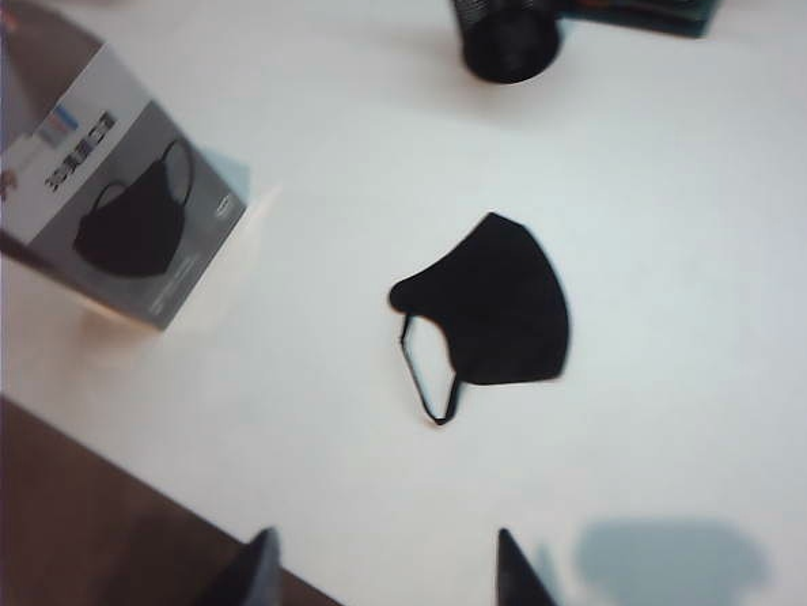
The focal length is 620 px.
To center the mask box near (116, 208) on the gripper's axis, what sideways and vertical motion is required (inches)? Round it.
left by 8in, down by 3in
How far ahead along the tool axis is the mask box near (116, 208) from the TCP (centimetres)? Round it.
approximately 30cm
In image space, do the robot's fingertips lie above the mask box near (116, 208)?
no
